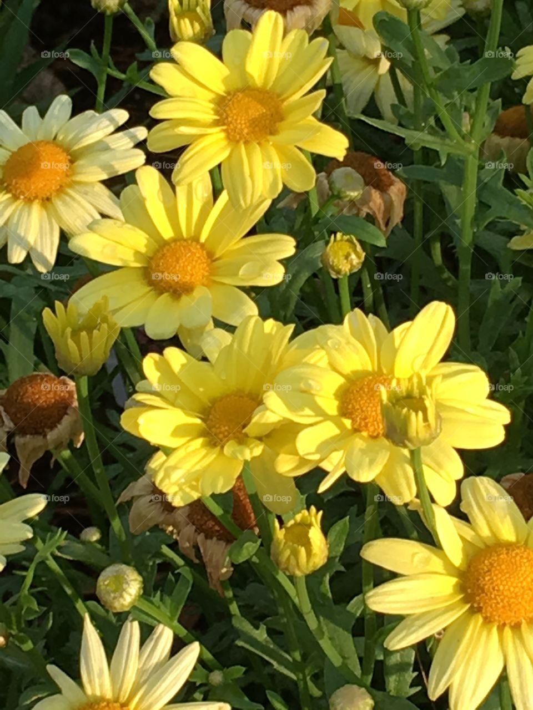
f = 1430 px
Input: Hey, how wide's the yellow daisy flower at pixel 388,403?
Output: 2.0 inches
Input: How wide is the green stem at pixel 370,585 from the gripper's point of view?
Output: 0.1 inches
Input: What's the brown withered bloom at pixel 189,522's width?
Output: 1.1 inches
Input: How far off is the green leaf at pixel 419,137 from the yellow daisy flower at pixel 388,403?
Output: 3.7 inches
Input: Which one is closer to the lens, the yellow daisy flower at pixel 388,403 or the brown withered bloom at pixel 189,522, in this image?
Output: the yellow daisy flower
